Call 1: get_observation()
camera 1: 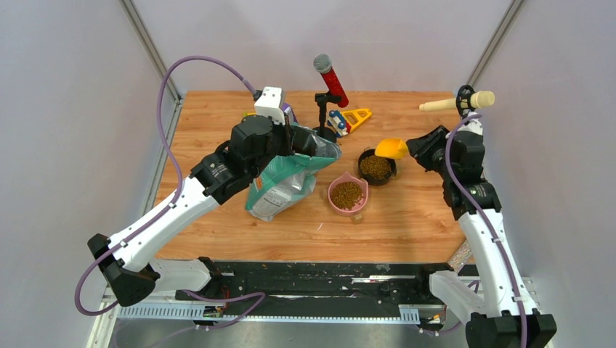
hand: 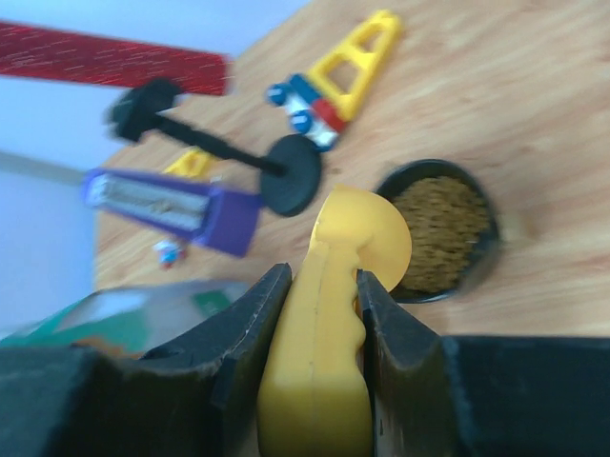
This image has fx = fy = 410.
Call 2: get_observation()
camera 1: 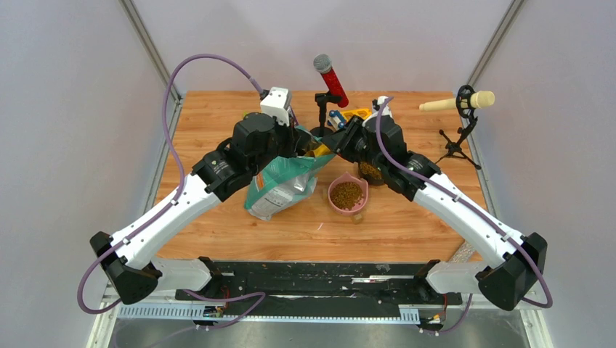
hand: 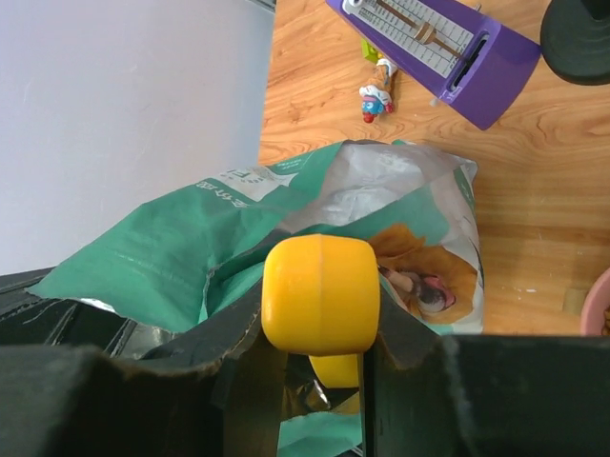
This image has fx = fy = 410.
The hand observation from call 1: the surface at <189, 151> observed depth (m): 0.692
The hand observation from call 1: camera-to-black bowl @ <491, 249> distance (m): 0.315
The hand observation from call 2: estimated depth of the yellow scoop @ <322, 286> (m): 0.083
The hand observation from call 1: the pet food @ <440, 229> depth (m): 0.355
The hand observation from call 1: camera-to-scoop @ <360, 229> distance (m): 0.183
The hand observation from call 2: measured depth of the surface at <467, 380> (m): 0.032
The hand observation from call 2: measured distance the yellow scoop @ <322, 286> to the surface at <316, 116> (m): 0.587
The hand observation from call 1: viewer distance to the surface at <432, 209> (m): 0.366
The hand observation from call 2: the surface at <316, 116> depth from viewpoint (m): 0.639
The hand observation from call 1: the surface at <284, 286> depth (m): 0.130
